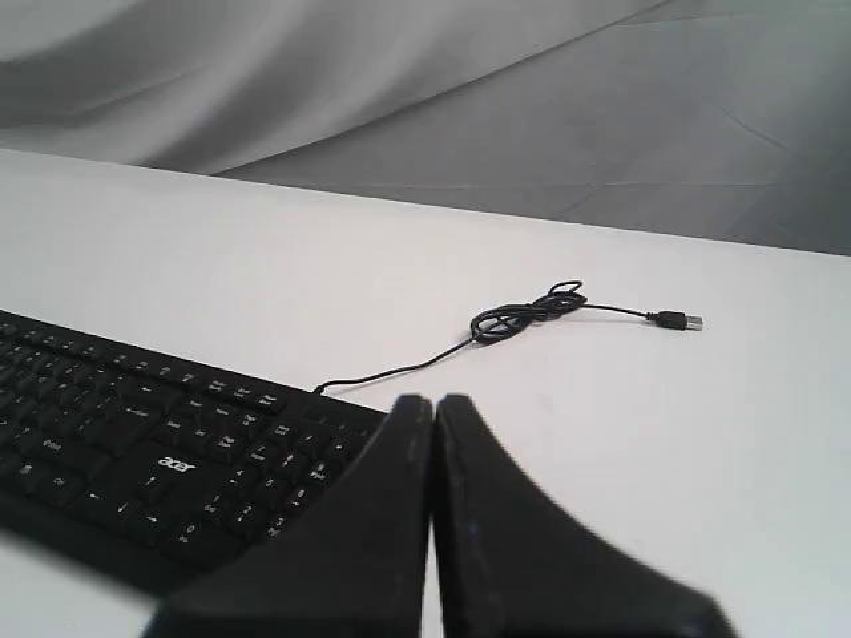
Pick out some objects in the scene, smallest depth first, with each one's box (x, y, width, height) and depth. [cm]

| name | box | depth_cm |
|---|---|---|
| black keyboard | [0, 311, 384, 283] | 34.9 |
| black USB cable | [314, 280, 389, 115] | 48.2 |

